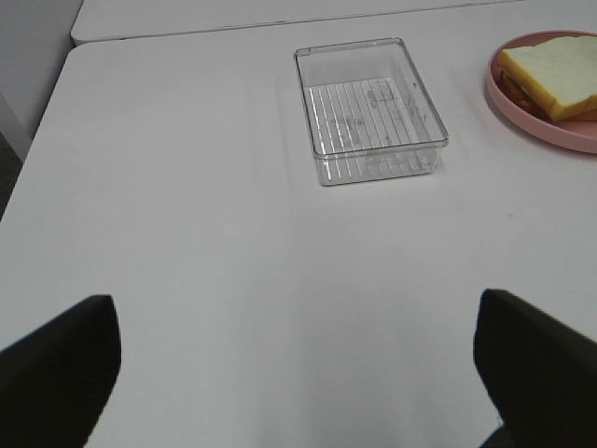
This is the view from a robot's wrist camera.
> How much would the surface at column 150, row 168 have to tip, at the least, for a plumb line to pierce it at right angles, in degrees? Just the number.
0
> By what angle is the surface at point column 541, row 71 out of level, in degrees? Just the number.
15
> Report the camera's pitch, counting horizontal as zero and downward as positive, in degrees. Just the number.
52
